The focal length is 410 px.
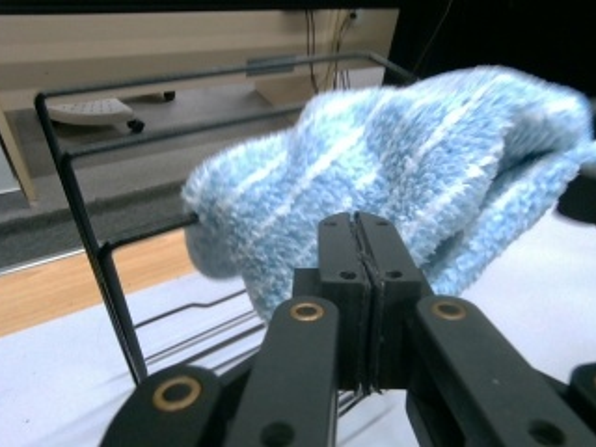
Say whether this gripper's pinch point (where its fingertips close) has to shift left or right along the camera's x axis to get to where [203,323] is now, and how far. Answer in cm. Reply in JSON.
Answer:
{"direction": "left", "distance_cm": 10.7}

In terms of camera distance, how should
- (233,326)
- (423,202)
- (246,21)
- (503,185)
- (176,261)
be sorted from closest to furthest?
1. (423,202)
2. (503,185)
3. (233,326)
4. (176,261)
5. (246,21)

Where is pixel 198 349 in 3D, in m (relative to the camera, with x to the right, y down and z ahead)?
(-0.094, 0.119, 0.385)

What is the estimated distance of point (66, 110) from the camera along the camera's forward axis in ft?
5.261

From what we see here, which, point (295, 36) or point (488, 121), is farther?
point (295, 36)

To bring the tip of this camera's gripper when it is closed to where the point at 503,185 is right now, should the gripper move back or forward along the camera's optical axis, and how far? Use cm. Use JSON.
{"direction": "forward", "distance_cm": 2.0}

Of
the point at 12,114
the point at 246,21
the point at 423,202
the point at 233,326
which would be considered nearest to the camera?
the point at 423,202

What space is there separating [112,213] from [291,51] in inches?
35.15

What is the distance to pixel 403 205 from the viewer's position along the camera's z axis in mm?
110

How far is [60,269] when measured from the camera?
454mm

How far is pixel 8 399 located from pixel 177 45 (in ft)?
4.054

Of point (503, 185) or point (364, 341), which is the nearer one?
point (364, 341)

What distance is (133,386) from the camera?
1.147ft

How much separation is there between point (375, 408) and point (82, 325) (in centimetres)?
28.5

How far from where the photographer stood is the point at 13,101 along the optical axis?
3.843ft

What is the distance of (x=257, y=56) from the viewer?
150.4 centimetres

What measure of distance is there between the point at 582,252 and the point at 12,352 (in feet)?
2.280

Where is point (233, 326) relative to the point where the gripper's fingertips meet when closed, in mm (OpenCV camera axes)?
(-77, 96, 295)

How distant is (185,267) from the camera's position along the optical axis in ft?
1.564

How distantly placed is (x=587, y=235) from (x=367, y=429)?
48.3 centimetres

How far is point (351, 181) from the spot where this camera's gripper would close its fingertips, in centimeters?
1.9

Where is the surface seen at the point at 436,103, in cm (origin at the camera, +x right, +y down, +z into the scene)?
(4.5, -3.9, 12.9)

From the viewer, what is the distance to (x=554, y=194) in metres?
0.140

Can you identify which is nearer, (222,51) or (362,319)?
(362,319)

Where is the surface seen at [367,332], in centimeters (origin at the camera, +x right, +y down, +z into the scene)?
(1.4, 2.2, 8.0)

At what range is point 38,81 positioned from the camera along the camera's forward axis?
1.175 metres

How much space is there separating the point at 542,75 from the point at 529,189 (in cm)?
141.0
